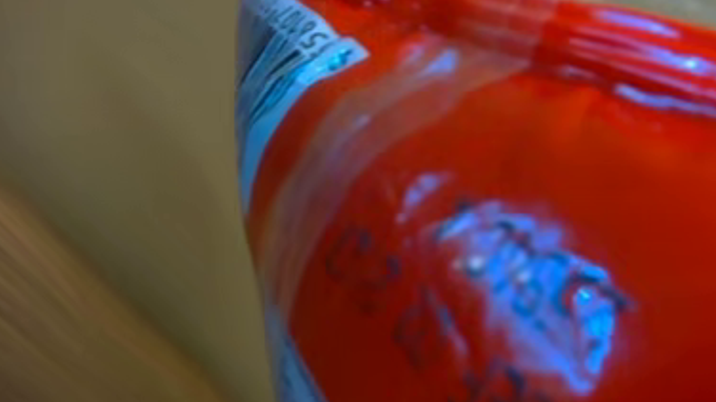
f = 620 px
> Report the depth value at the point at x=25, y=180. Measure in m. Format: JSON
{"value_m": 0.24}
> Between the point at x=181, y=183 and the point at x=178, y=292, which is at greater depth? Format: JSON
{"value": "point at x=178, y=292"}
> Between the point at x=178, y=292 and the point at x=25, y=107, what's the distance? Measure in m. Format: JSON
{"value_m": 0.10}
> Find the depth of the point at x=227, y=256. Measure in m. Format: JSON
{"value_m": 0.27}
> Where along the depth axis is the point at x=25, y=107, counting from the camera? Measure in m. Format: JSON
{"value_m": 0.22}
